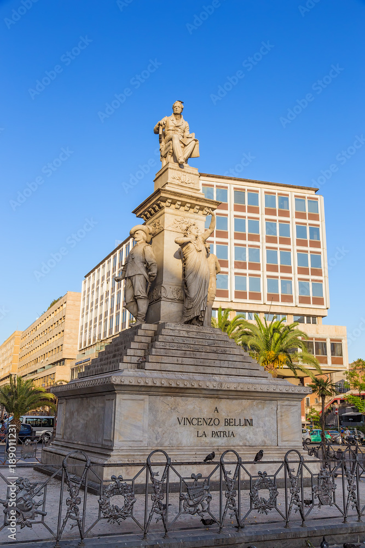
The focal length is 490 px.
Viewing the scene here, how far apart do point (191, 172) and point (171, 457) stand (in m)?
8.21

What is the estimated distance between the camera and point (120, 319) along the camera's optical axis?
62.8m

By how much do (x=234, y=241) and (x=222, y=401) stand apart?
47954 mm

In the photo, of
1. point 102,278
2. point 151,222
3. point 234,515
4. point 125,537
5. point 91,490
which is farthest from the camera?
point 102,278

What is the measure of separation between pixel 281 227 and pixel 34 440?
3888 cm

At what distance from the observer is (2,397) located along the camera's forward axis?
38438mm

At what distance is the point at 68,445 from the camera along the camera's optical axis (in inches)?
495

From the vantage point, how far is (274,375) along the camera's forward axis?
1394 inches

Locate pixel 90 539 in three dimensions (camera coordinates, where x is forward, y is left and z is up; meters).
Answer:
(6.23, 1.18, -3.40)

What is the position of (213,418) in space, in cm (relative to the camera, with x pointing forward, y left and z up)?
(1086, -69, -324)

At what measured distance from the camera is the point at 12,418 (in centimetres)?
3962

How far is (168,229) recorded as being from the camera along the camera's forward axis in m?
13.4

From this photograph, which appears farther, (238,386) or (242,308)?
(242,308)

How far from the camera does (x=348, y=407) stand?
61.8m

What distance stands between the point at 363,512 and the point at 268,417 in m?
3.46

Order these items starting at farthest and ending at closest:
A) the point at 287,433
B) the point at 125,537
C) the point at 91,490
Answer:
the point at 287,433 → the point at 91,490 → the point at 125,537

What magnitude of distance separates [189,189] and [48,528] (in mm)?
10156

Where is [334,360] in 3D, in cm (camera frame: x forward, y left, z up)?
(5894, -1840, -1046)

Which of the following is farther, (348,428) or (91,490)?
(348,428)

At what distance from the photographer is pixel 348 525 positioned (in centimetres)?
749

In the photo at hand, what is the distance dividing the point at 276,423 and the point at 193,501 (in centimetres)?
531

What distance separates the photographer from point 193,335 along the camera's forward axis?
39.9 ft

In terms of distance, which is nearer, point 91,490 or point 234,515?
point 234,515
